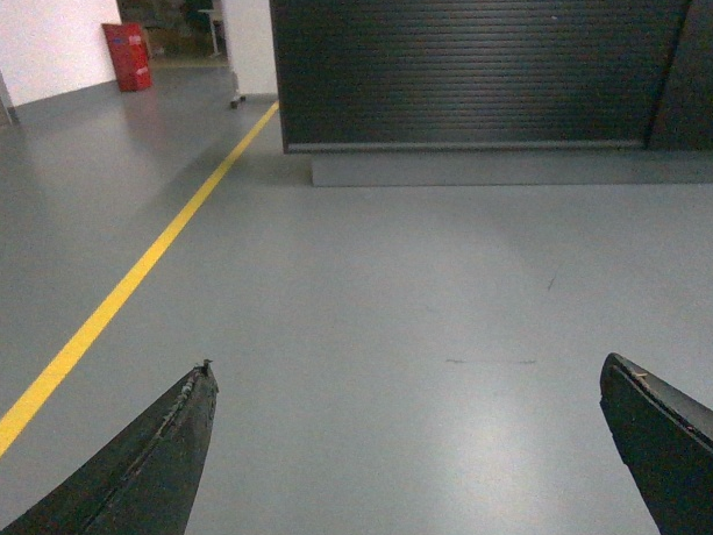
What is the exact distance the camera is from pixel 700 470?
0.234 feet

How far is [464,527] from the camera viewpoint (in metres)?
0.667

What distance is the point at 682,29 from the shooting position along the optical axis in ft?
5.119

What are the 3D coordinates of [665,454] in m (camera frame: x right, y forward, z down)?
(0.053, 0.078, 0.032)

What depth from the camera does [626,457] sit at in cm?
8.9

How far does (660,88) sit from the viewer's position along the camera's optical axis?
1651 millimetres

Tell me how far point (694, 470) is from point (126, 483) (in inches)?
3.45

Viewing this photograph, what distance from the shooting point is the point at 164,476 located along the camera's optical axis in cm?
7.8

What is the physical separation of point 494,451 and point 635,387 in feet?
2.503

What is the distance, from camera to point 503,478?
728 millimetres

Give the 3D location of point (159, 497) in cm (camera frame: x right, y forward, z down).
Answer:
(-3.3, 7.7, 3.8)

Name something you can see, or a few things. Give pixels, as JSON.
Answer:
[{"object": "white wall", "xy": [50, 37]}]

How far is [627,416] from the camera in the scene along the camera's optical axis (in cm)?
8.8

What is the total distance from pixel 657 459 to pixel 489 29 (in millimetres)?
1748

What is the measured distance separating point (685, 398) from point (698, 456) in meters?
0.012
